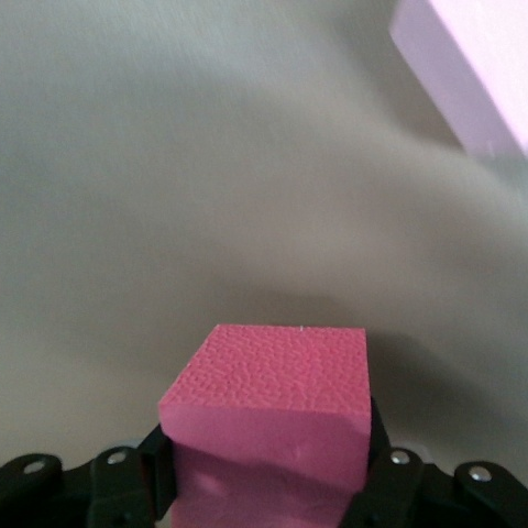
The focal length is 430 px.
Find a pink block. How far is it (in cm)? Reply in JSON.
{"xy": [264, 415], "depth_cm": 11.7}
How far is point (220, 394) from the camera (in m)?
0.125
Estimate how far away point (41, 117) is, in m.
0.199
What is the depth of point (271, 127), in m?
0.188
